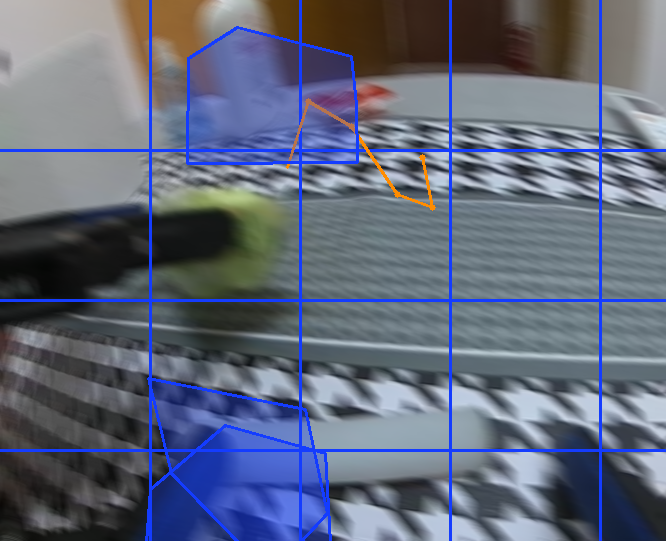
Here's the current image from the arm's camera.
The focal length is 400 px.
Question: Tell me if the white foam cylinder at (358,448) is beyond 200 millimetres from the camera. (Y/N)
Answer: N.

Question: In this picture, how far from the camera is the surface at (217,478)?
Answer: Roughly 98 millimetres.

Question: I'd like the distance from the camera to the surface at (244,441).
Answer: Roughly 122 millimetres.

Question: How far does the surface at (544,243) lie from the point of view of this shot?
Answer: Roughly 176 millimetres.

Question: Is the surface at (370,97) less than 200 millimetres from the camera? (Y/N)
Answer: N.

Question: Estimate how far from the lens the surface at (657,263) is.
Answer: Roughly 150 millimetres.

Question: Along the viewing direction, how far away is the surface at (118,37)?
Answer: Roughly 1280 millimetres.

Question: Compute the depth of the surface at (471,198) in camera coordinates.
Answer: Roughly 218 millimetres.

